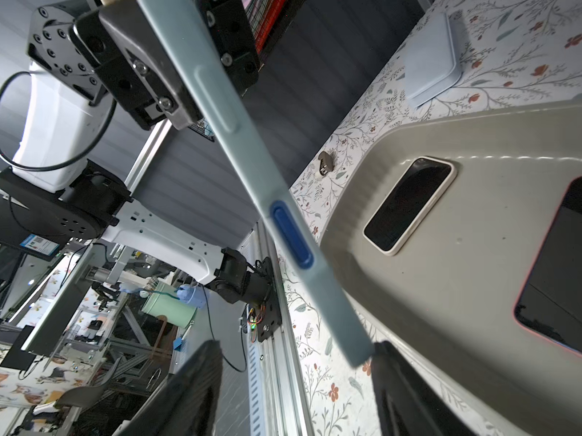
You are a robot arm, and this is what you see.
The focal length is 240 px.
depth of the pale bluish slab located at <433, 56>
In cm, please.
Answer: Close to 45.0 cm.
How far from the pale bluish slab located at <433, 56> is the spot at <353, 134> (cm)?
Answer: They're about 21.7 cm apart.
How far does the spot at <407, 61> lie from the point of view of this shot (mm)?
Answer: Somewhere near 513 mm.
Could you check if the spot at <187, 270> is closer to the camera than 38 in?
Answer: Yes.
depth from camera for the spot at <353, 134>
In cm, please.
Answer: I'd say 61.1 cm.
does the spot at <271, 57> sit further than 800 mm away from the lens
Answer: No.
